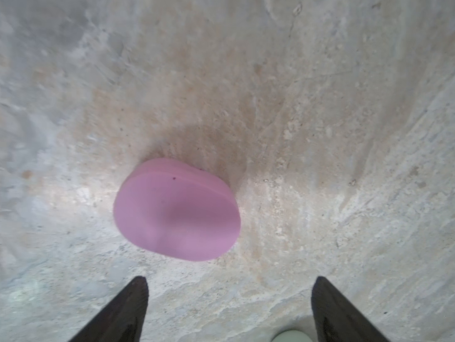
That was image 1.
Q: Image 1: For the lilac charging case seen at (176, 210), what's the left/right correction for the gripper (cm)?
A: Left by 2.1 cm
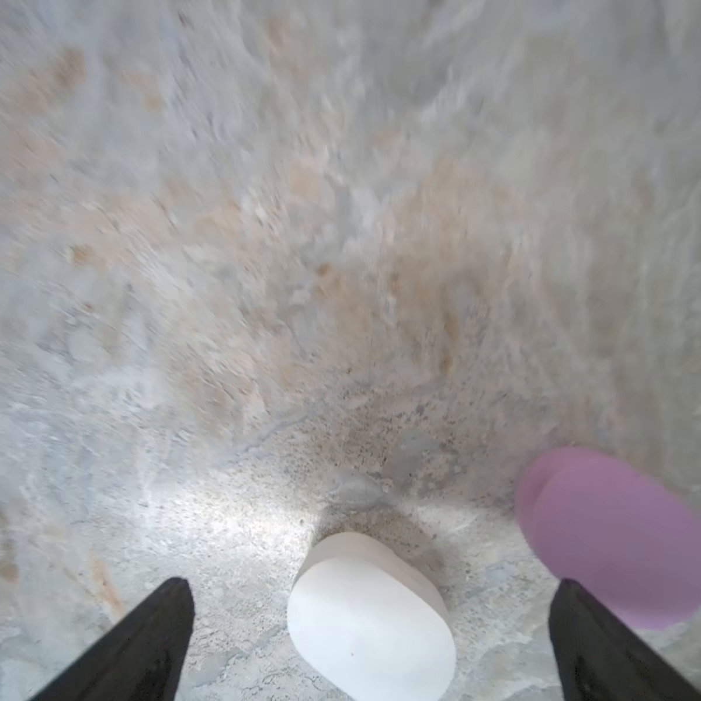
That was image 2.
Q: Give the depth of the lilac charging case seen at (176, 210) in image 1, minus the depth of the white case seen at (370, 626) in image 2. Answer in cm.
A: -4.2 cm
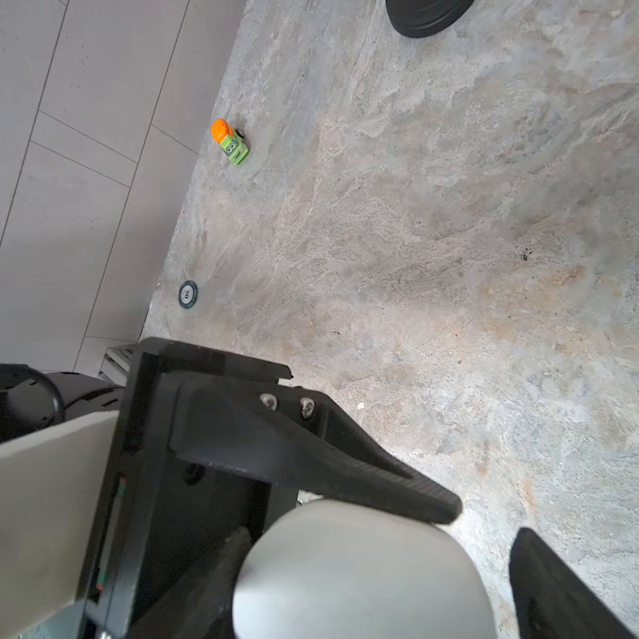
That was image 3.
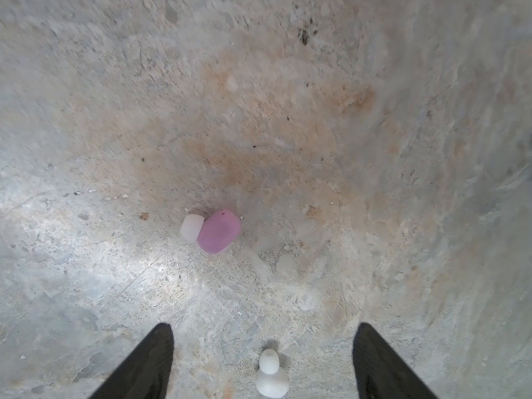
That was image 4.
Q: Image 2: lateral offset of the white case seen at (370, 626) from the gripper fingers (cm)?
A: Right by 0.4 cm
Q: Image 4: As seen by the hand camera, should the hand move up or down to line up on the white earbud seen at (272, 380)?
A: Down
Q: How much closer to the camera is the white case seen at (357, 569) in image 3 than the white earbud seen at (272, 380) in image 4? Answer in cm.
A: 8.5 cm
